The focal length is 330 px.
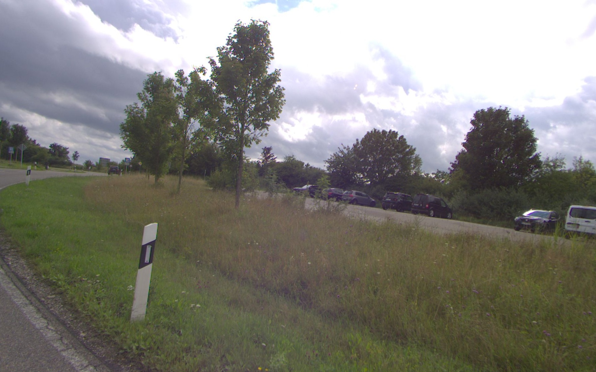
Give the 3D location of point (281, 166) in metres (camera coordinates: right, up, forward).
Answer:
(-2.73, 3.06, 55.94)

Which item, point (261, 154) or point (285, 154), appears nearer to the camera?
point (285, 154)

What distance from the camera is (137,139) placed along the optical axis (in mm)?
22028

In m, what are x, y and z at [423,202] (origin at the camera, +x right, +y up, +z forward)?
(10.44, -1.34, 27.29)

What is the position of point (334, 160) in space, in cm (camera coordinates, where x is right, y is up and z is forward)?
(533, 368, 4884)

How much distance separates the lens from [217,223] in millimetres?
9777

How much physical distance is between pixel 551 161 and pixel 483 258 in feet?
101

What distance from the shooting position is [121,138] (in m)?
22.2

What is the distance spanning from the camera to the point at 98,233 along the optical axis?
8.25 meters

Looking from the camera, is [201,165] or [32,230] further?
[201,165]

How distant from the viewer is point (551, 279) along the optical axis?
5365 mm

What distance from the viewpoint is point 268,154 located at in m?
70.8

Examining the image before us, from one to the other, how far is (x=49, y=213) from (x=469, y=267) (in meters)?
10.8

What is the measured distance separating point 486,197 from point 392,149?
1550cm

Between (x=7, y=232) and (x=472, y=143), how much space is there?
35.3 m

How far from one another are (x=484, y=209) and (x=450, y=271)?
24.9 metres

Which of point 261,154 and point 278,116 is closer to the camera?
point 278,116

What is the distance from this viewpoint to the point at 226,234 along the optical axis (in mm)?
8508

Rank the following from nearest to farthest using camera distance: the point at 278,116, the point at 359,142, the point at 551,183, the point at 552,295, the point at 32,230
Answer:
the point at 552,295, the point at 32,230, the point at 278,116, the point at 551,183, the point at 359,142

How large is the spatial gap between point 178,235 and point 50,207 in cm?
538

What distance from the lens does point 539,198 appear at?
85.0 ft

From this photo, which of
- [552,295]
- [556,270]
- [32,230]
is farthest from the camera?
[32,230]

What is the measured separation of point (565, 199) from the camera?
26.3 metres
